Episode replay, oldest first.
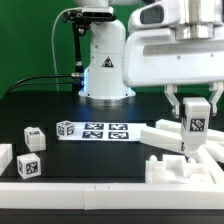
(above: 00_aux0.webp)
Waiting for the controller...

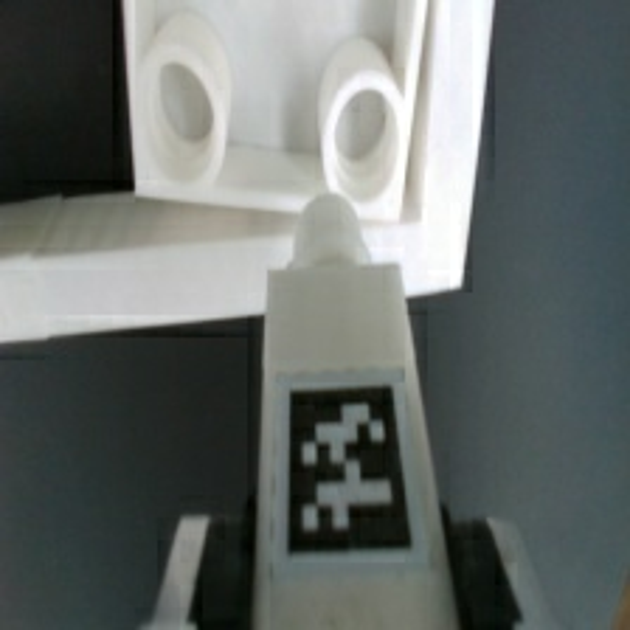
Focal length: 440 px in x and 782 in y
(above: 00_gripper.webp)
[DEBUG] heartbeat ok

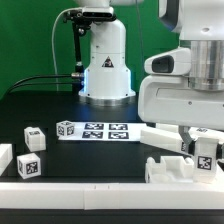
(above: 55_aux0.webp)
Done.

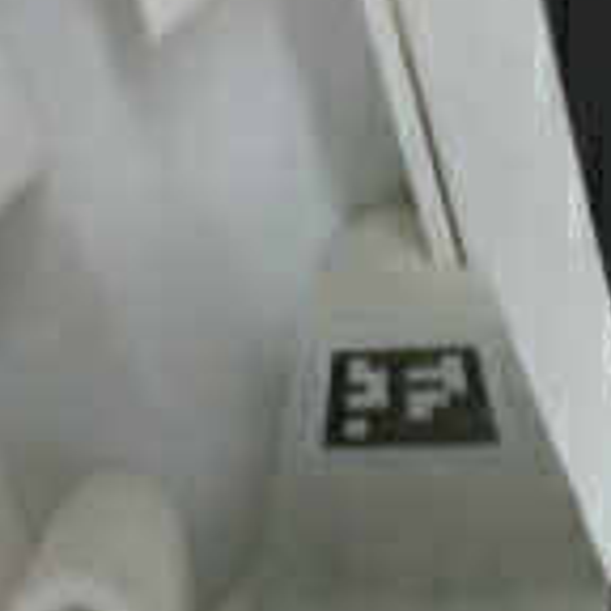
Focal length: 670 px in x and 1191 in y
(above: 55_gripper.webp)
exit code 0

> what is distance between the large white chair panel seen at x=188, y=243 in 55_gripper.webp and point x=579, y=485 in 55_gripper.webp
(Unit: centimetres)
About 8.4 centimetres
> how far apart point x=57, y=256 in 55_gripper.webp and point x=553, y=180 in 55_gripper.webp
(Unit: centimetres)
About 10.1 centimetres
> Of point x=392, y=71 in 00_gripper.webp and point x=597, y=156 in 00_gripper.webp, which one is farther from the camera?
Point x=597, y=156 in 00_gripper.webp
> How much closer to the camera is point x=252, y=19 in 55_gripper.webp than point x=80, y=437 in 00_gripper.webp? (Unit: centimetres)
9.7 centimetres
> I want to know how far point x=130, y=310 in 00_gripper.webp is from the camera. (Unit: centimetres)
About 18.2 centimetres
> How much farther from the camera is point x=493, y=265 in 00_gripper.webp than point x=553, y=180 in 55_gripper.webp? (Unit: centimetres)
10.9 centimetres
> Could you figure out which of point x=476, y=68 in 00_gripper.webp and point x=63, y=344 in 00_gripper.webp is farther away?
Point x=63, y=344 in 00_gripper.webp
